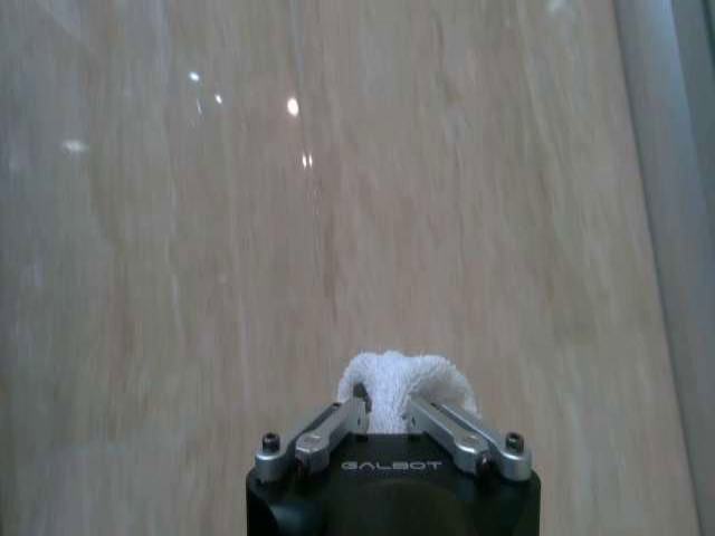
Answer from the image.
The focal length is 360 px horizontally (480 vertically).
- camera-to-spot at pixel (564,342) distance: 260 mm
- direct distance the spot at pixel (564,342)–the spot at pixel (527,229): 66 mm
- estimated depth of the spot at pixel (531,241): 268 mm
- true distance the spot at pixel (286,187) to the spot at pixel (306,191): 15 mm
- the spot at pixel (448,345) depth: 248 mm
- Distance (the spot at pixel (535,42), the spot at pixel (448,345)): 184 mm
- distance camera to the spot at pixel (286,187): 259 mm
